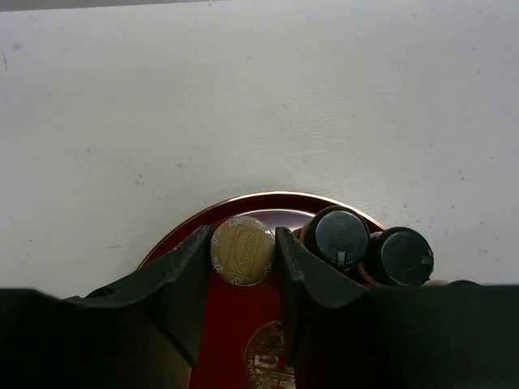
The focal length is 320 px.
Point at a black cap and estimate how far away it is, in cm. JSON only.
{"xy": [337, 234], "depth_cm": 20.3}
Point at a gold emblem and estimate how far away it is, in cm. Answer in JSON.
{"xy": [268, 372], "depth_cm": 27.7}
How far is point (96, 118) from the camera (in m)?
0.322
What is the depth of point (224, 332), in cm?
28.2
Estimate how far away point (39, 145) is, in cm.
31.1
